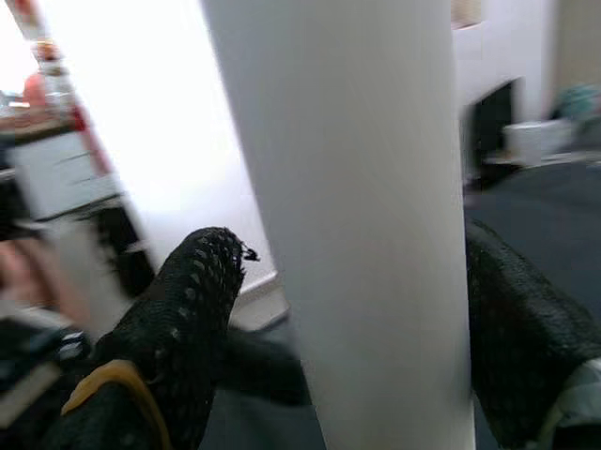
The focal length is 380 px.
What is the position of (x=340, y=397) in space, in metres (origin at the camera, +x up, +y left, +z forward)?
(-0.034, -0.007, 0.071)

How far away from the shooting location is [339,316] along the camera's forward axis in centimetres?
6.2

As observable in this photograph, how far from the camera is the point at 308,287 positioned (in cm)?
6.3

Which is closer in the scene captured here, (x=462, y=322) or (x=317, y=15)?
(x=317, y=15)

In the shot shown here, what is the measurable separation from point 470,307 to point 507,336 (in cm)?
1.0

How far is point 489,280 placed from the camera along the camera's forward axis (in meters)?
0.067

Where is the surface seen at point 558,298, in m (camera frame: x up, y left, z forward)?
(-0.012, -0.039, 0.058)

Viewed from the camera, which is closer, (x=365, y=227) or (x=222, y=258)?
(x=365, y=227)

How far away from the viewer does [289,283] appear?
2.61 inches

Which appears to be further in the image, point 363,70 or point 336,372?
point 336,372

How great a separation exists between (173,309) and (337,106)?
0.138 ft

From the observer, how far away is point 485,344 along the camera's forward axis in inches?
2.71

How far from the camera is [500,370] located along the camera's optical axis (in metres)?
0.064

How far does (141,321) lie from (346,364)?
0.035m

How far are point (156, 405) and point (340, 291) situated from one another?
0.033 meters

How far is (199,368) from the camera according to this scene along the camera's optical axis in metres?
0.065

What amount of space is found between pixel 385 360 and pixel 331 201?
2.9 centimetres

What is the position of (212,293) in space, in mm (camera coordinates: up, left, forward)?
(-15, 18, 75)

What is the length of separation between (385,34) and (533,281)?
46mm

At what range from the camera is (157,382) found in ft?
0.187

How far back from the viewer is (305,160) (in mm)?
54
